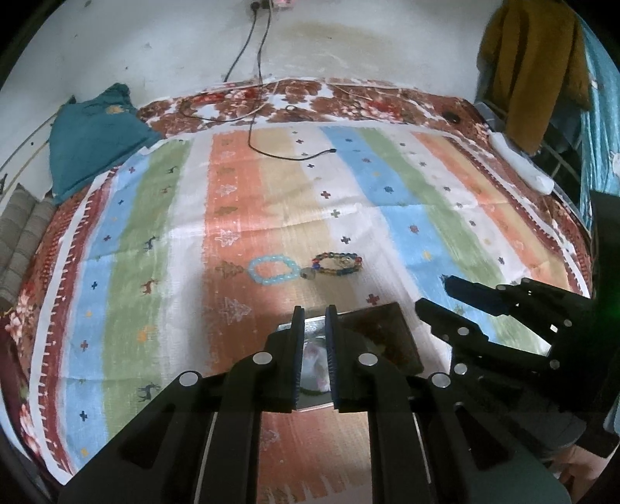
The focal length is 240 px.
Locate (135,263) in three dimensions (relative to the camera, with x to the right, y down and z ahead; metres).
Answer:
(-0.298, 0.013, 0.317)

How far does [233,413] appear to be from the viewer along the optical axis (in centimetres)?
5.2

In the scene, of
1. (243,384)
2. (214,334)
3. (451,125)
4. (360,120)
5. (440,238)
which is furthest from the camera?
(451,125)

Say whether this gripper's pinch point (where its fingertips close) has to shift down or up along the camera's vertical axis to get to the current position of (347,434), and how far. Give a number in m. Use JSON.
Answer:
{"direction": "down", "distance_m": 0.163}

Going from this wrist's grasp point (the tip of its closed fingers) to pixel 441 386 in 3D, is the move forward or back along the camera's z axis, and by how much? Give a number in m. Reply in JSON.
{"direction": "back", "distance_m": 0.071}

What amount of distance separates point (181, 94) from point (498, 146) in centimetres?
140.9

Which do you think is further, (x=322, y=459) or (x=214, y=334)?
(x=214, y=334)

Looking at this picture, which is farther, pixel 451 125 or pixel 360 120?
pixel 451 125

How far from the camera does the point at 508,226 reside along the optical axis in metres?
0.473

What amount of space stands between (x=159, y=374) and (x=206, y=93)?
0.970 metres

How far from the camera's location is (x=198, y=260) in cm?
33.3

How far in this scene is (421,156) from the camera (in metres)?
0.613

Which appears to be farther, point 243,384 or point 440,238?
point 440,238

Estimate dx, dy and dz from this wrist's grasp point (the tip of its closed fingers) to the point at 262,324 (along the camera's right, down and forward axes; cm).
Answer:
(-6.5, 5.2, 15.6)

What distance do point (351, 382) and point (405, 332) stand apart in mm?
200

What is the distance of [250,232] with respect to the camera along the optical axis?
1.246 ft

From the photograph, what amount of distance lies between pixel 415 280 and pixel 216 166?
47.0 centimetres

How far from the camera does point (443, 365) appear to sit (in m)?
0.259

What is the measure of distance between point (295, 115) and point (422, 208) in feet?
1.702

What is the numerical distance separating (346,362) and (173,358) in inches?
10.39

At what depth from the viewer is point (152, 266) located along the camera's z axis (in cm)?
31.8

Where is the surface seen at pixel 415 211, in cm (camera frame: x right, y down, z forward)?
(20.4, -8.8, 44.4)

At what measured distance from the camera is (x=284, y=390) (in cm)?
6.6

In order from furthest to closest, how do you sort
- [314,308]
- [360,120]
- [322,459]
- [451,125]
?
[451,125]
[360,120]
[314,308]
[322,459]

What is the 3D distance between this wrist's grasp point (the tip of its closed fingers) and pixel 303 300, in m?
0.189

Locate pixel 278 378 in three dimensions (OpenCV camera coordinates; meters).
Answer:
(-0.012, 0.041, 0.071)

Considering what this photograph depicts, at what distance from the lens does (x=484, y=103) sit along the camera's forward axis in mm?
869
